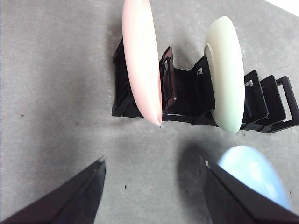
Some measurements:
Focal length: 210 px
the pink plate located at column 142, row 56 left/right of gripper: left
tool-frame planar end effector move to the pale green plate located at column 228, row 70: 104 mm to the right, then 22 mm up
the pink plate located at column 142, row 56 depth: 231 mm
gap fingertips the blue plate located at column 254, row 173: 296 mm
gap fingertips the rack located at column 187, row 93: 335 mm
